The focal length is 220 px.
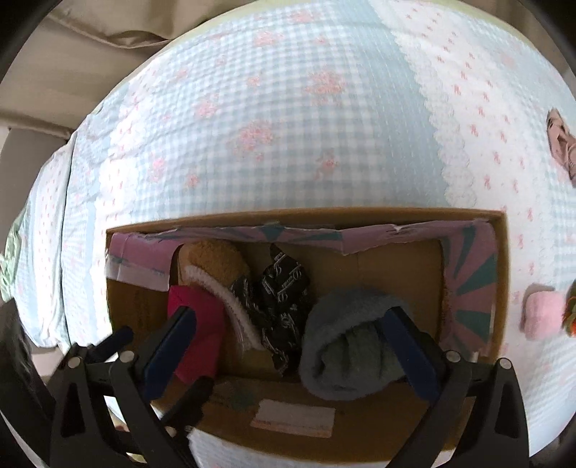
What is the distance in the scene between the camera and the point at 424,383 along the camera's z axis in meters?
0.061

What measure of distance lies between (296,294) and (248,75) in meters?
0.275

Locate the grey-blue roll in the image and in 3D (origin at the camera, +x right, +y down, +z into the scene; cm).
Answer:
[346, 346], at (4.1, 6.9, 13.6)

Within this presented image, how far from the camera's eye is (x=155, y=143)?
0.893 ft

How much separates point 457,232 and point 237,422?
0.727ft

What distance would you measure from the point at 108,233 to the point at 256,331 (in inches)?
6.81

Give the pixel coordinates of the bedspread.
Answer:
[288,126]

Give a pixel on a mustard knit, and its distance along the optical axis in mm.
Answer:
(212, 259), 191 mm

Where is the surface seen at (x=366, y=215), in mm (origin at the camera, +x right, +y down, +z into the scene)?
(39, -14, 102)

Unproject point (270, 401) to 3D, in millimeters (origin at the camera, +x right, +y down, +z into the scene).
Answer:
(-13, 139, 160)

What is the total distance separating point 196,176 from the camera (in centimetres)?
24.0

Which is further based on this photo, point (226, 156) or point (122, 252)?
point (226, 156)

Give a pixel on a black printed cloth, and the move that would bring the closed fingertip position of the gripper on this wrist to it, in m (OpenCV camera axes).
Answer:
[284,288], offset (-0.002, 0.001, 0.059)

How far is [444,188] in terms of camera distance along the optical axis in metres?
0.158

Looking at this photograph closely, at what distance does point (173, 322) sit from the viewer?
0.302 feet

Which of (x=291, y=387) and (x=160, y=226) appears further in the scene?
(x=291, y=387)

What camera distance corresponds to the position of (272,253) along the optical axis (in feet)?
0.647

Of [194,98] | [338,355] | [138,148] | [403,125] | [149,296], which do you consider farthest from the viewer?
[138,148]

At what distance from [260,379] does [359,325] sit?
136mm

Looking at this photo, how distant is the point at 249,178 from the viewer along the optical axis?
0.217 meters

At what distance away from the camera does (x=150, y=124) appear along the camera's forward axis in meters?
0.283
